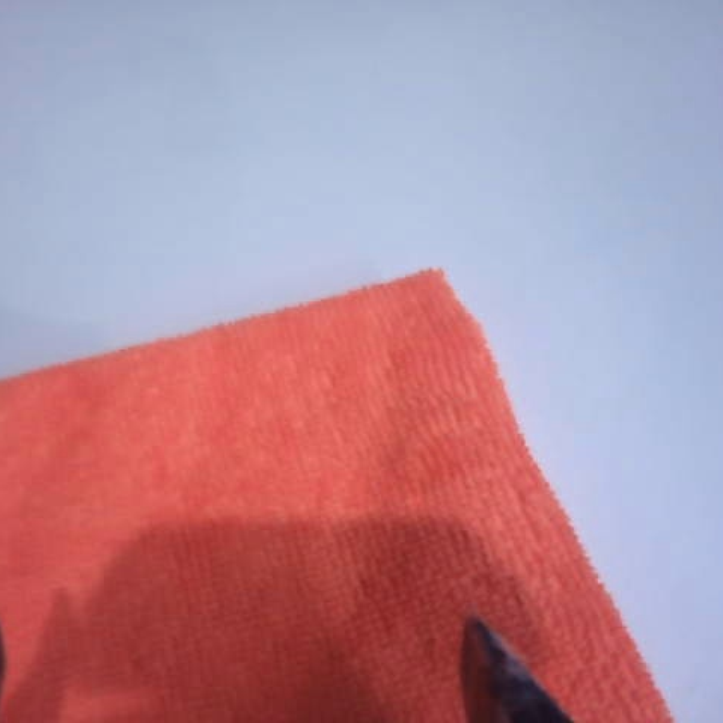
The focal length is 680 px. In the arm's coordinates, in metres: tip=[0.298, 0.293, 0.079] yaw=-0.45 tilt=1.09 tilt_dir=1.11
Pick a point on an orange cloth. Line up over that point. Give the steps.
Orange cloth: at (240, 529)
Going straight down, the gripper lands at: (241, 660)
Error right in the picture ≈ -0.002 m
Error up in the picture ≈ 0.025 m
Picture right, in the arm's axes = (cos(yaw), sin(yaw)) = (cos(-0.45), sin(-0.45)) = (0.900, -0.435)
Picture up, in the arm's axes = (-sin(yaw), cos(yaw)) = (0.435, 0.900)
Move = error right × picture right + error up × picture up = -0.002 × (0.900, -0.435) + 0.025 × (0.435, 0.900) = (0.009, 0.023) m
Goal = tip + move = (0.298, 0.293) + (0.009, 0.023) = (0.307, 0.316) m
Length of the move = √(0.009² + 0.023²) = 0.025 m
Lined up before the move (within 0.02 m)? 0.025 ≥ 0.02, so no
